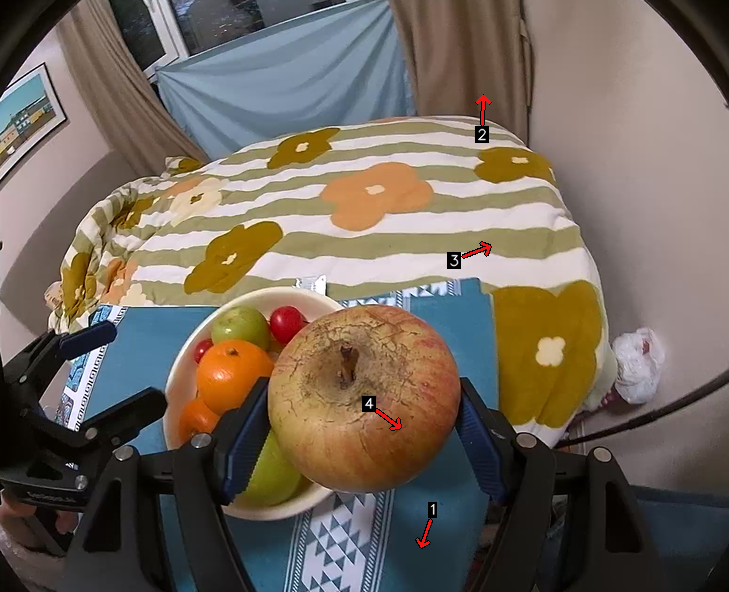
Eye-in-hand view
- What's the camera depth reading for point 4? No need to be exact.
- 0.07 m
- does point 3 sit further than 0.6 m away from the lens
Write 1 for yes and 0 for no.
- 0
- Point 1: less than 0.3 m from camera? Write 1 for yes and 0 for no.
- 1
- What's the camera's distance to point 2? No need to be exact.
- 0.97 m
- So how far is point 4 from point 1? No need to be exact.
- 0.15 m
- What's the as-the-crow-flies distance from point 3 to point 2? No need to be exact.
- 0.96 m
